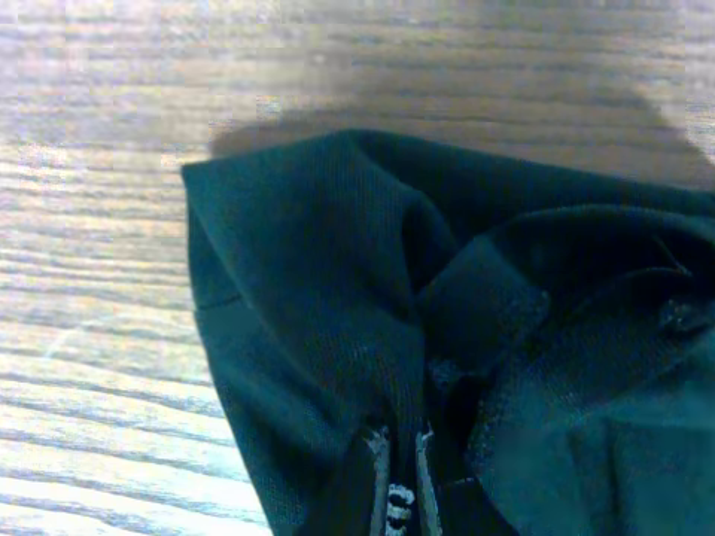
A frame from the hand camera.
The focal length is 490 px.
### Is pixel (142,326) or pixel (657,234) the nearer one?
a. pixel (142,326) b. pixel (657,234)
b

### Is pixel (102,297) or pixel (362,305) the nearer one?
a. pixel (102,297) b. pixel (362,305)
b

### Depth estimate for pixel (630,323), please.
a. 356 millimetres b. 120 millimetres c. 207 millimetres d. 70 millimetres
b

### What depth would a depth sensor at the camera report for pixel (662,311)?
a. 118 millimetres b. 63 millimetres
a

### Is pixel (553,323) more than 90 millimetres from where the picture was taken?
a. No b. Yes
b

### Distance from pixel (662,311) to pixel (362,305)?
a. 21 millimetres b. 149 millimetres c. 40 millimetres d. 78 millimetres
d

